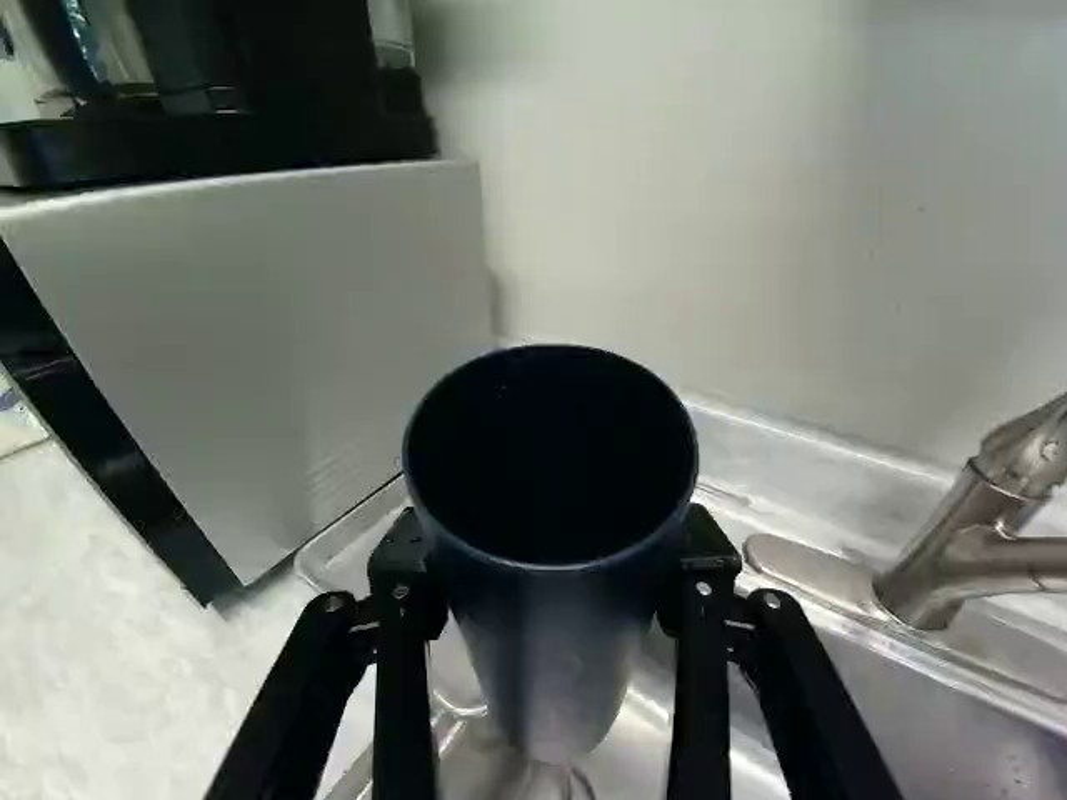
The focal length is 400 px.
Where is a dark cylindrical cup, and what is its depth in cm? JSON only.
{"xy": [551, 454], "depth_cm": 16.2}
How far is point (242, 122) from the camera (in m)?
0.254
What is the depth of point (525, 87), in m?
0.408
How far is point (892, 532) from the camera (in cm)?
39.4
